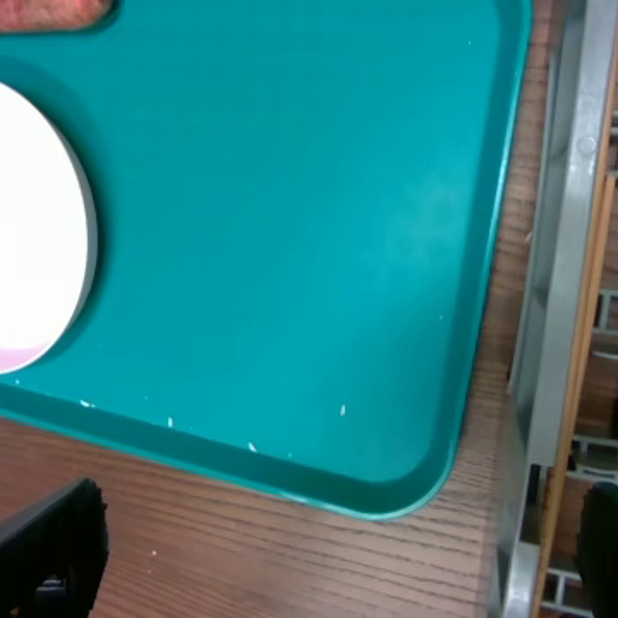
Is the teal tray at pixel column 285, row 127 on the left or right of the gripper as seen in the photo?

left

Estimate how much forward motion is left before the fingertips come level with the teal tray. Round it. Spell it out.

nine inches

